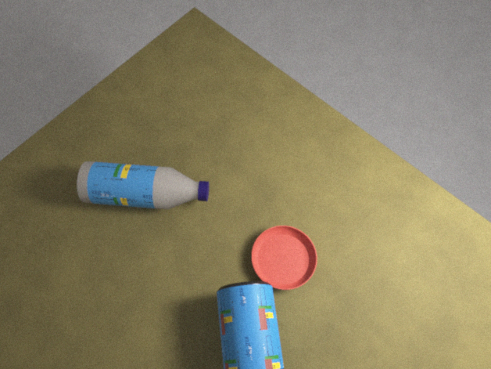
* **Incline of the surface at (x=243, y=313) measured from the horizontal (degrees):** 9°
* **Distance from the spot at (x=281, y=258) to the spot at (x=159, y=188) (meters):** 0.201 m
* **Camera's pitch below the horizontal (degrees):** 66°
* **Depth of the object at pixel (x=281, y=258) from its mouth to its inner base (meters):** 0.013 m
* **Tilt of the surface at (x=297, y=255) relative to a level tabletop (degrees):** 0°
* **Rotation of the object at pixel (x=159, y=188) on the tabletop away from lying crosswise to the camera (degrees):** 4°
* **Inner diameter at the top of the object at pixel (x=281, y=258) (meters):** 0.090 m
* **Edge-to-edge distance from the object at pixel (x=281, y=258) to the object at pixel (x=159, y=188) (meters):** 0.091 m
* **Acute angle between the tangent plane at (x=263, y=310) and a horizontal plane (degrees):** 33°
